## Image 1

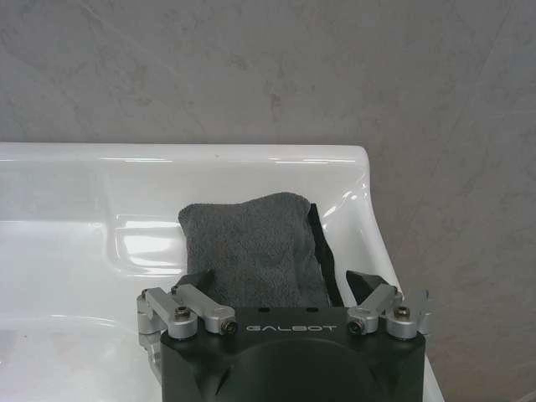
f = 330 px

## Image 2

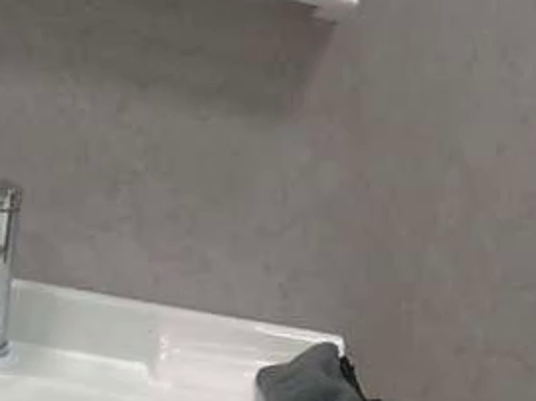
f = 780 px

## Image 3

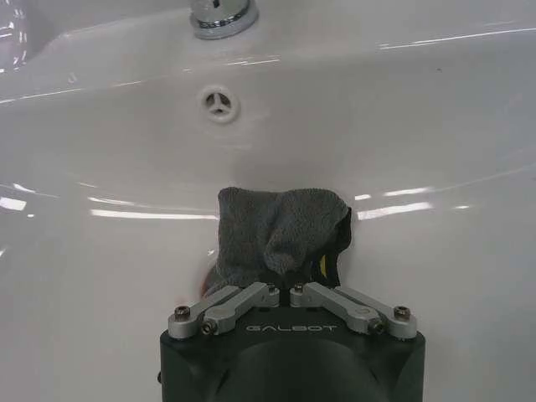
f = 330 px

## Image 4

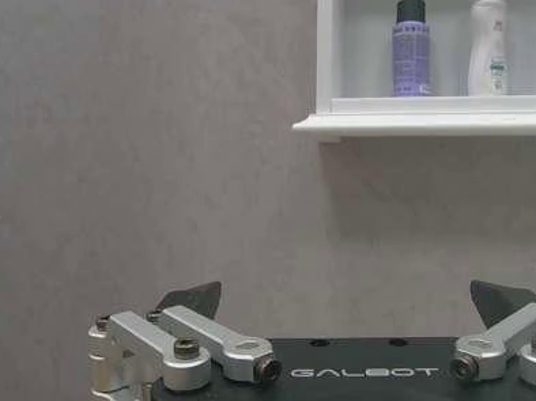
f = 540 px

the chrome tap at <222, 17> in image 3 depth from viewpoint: 218 millimetres.
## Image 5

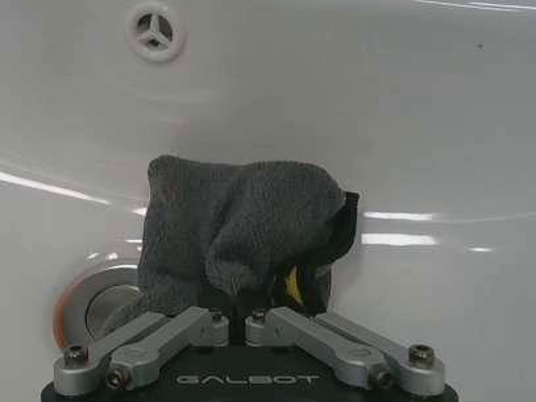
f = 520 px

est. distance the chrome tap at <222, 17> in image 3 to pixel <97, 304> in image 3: 242 millimetres.
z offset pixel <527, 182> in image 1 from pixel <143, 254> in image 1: 61 millimetres.
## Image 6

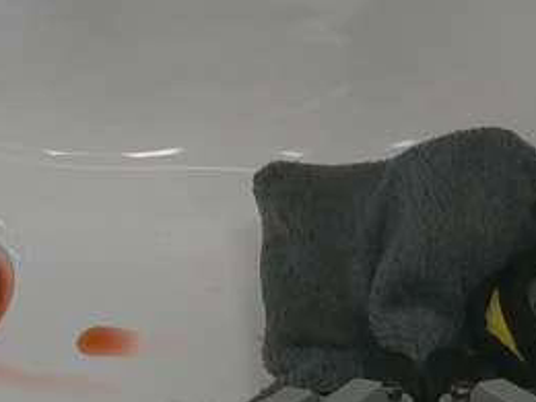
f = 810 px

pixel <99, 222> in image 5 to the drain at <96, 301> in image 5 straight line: 43 millimetres.
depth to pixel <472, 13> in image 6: 247 millimetres.
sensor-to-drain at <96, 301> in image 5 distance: 246 millimetres.
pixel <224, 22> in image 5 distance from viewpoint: 220 millimetres.
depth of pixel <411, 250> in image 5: 254 millimetres.
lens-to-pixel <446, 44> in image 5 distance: 208 millimetres.
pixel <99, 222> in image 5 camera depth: 264 millimetres.
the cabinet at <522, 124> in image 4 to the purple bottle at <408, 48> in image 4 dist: 161 millimetres.
